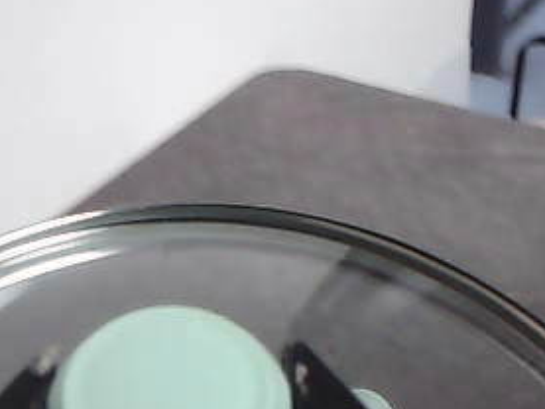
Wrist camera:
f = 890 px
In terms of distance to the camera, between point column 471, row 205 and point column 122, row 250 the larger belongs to point column 471, row 205.
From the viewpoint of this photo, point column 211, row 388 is 10.6 cm away.
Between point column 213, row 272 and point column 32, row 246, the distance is 3.9 cm.
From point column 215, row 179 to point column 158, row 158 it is 7.2 cm.
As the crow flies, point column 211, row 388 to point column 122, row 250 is 9.1 cm.
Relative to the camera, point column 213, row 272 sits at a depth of 19.2 cm.
